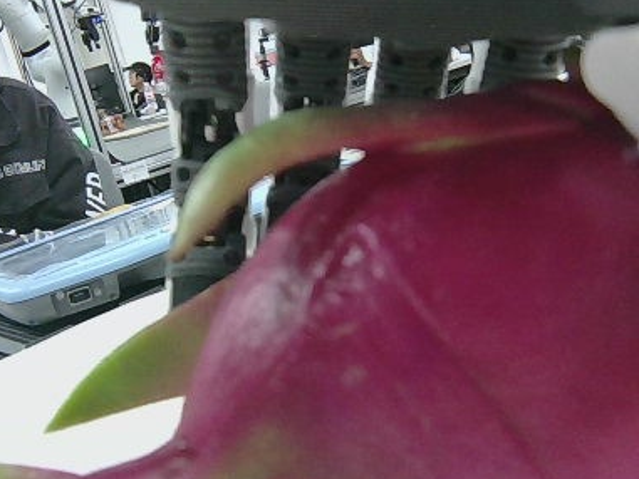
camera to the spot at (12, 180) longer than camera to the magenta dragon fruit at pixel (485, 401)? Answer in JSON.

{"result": true}

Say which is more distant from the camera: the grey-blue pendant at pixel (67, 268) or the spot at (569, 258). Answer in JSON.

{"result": "grey-blue pendant at pixel (67, 268)"}

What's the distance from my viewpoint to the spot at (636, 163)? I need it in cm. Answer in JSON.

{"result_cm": 8.9}

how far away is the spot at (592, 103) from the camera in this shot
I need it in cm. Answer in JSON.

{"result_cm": 9.5}

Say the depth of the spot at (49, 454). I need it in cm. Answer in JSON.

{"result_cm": 30.3}

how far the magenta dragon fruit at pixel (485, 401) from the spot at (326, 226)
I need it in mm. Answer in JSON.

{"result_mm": 26}

